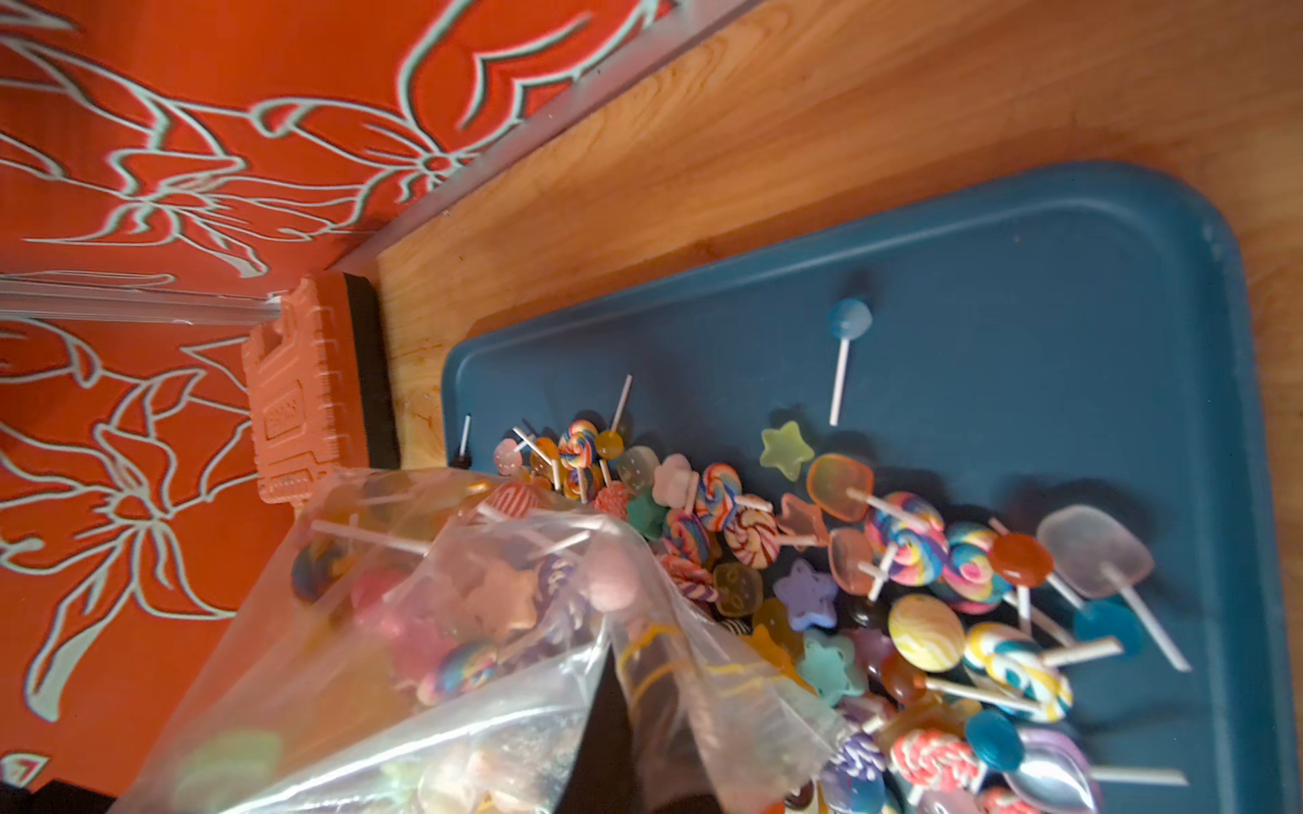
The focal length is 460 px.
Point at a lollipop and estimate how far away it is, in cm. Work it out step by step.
Pixel: (970, 586)
Opposite edges: (963, 612), (987, 528)
Span in pixels = √((987 − 963)² + (612 − 528)²) = 87 px
Physical span ≈ 2.8 cm
Depth = focal length × physical span / span in pixels = 460 × 2.8 / 87 = 14.8 cm
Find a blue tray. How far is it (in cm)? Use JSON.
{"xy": [1052, 380], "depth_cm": 13.7}
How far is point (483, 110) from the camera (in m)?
0.311
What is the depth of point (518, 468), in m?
0.301
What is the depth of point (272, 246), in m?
0.492
